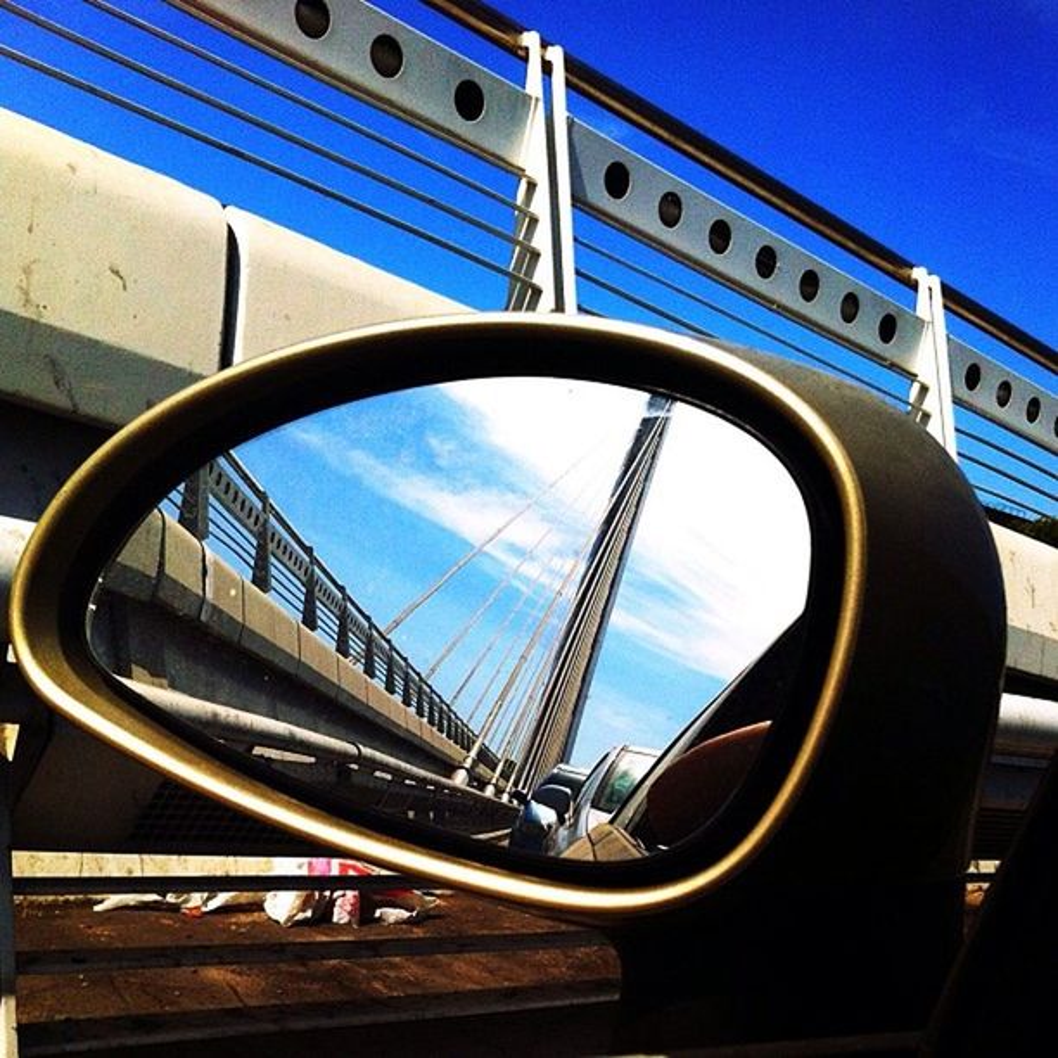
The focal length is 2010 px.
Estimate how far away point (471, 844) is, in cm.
49.8
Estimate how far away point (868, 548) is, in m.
0.443
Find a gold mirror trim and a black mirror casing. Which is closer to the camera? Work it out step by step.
Gold mirror trim: at (301, 818), depth ≈ 50.8 cm
Black mirror casing: at (822, 771), depth ≈ 44.1 cm
Compare the depths: 44.1 < 50.8
Answer: black mirror casing
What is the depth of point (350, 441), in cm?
53.6
